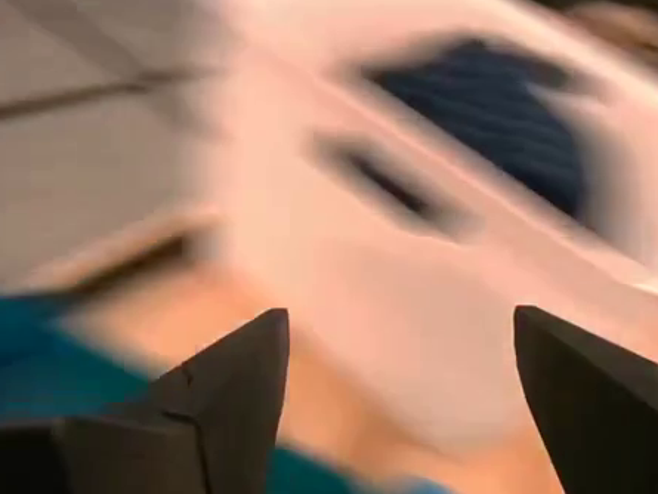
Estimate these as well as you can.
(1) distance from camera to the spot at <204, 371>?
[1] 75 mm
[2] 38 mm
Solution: [1]
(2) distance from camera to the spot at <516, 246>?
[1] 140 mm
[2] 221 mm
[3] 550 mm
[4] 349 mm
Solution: [2]
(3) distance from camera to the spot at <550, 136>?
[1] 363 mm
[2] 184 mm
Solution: [1]
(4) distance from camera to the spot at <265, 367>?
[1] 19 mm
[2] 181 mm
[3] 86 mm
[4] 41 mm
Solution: [3]
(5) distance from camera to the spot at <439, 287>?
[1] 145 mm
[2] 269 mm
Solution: [2]
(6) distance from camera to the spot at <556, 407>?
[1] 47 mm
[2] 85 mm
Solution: [2]
